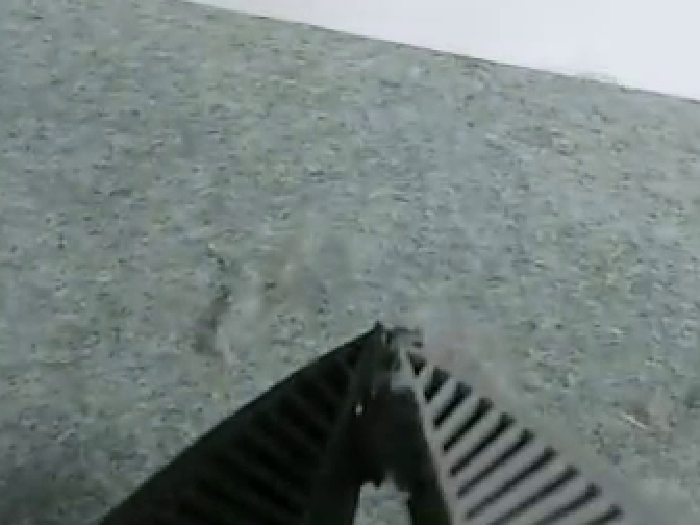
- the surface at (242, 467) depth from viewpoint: 10.3 cm
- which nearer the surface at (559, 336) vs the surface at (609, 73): The surface at (559, 336)
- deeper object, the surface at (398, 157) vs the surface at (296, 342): The surface at (398, 157)
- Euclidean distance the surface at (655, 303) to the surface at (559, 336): 4.2 cm
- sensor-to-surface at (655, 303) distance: 31.2 cm
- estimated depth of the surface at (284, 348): 28.1 cm
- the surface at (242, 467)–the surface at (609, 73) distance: 37.7 cm
